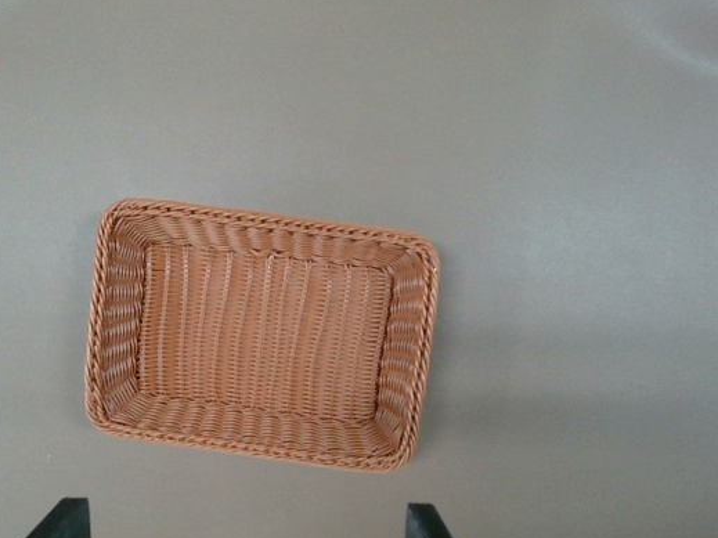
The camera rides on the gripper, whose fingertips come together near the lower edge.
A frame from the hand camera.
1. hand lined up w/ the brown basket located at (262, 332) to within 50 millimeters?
yep
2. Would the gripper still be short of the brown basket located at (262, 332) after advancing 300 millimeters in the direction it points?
yep
